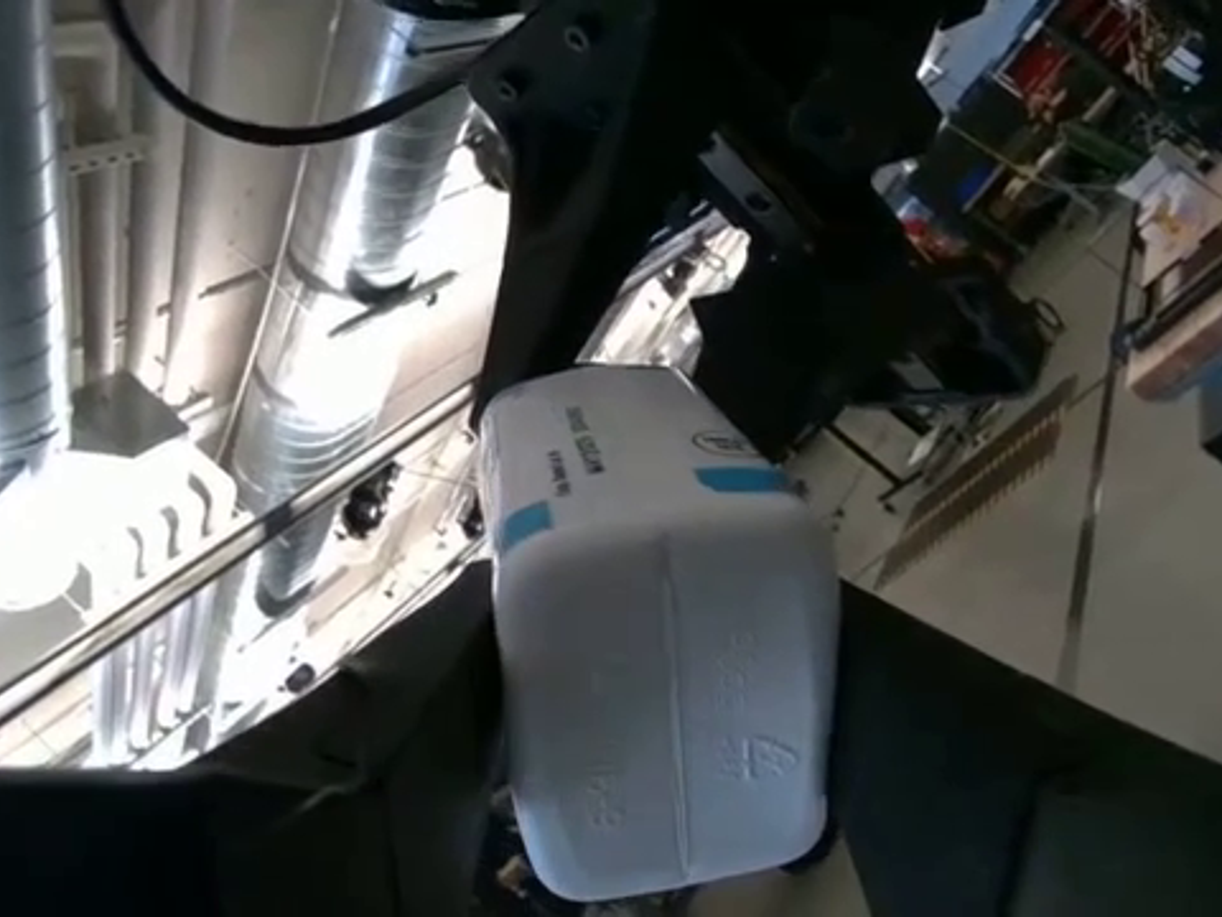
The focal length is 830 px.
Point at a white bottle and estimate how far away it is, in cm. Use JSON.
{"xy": [668, 584], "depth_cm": 8.3}
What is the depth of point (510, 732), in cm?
8.8
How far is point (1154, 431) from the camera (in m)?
3.192
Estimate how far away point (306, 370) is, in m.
3.255
